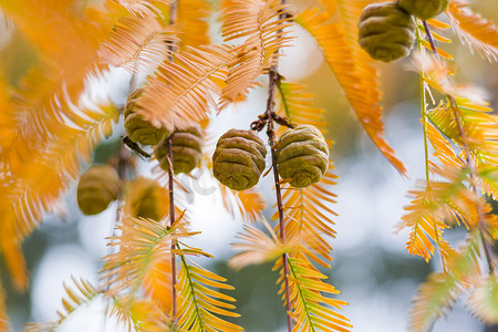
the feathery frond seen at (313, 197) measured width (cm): 1.9
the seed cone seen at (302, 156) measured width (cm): 1.6
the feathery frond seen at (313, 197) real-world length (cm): 6.5
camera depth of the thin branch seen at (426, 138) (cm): 25.5
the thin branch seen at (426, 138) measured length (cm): 8.1
